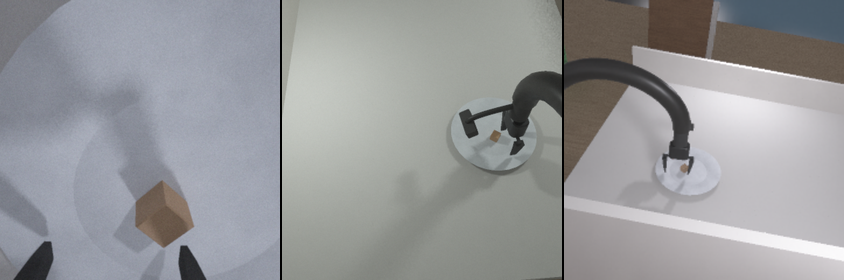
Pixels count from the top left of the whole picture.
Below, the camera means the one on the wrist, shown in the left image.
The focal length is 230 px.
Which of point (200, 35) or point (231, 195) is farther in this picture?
point (231, 195)

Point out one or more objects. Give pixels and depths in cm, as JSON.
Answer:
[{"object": "plate", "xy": [152, 123], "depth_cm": 12.8}, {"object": "cube", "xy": [162, 214], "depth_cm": 12.4}]

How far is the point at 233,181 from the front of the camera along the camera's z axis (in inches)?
5.60

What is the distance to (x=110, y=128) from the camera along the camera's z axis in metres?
0.129

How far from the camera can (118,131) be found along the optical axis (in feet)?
0.424

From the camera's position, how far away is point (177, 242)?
0.162 m

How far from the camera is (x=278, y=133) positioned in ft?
0.427

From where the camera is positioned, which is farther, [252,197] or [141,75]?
[252,197]

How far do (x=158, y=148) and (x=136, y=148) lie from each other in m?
0.013

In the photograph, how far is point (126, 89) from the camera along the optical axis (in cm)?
11.7

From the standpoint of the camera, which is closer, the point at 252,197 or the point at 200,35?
the point at 200,35

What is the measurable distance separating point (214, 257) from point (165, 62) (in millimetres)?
138

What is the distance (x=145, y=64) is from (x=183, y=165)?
6.2cm

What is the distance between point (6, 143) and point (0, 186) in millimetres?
29

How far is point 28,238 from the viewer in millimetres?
150

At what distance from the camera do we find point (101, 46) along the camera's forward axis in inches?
4.12

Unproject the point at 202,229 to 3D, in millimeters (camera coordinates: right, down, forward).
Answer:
(41, 60, 157)

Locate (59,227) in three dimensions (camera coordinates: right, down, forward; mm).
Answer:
(-53, 57, 151)
